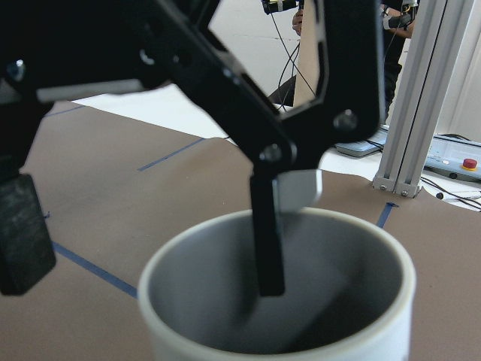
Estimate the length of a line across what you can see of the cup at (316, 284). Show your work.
True span ≈ 8.2 cm
Edge pixels: (140, 284), (414, 284)
Apparent span = 414 − 140 = 274 px
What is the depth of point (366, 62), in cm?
9.0
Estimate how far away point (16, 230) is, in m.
0.113
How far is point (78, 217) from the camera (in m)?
0.486
